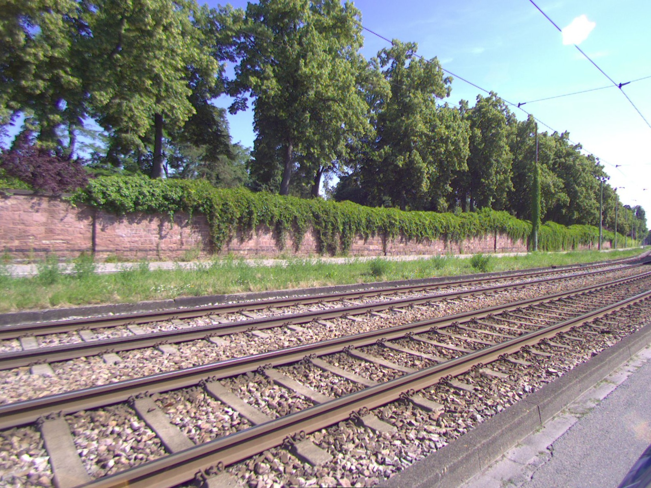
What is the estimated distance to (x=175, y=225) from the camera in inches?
609

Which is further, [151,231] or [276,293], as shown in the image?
[151,231]

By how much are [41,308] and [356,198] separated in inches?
2291

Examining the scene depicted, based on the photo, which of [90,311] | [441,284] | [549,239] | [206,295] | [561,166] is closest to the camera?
[90,311]

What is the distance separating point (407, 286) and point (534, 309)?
336cm

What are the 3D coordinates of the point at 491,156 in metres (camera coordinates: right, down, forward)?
(16.51, -8.34, 39.25)

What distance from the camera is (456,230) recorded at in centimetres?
2896

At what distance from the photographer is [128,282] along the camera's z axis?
8.50m

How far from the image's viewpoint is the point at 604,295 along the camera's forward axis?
11165 mm

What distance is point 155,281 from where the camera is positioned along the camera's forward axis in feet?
29.0

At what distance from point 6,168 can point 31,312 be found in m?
7.94

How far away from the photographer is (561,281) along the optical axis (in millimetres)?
14099

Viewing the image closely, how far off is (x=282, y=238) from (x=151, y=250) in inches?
229

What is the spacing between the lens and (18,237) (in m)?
12.4

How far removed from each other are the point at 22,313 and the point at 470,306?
812cm

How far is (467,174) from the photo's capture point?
127ft

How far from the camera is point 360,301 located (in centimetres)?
908

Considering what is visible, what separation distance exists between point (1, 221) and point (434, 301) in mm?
12366

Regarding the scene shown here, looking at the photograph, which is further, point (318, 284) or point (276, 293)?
point (318, 284)

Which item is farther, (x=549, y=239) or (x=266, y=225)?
(x=549, y=239)

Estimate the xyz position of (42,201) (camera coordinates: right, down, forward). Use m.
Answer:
(-8.61, -1.24, 12.72)

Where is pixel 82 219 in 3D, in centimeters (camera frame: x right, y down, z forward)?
(-781, -76, 1338)

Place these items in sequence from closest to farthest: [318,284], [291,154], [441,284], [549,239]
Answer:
1. [318,284]
2. [441,284]
3. [291,154]
4. [549,239]
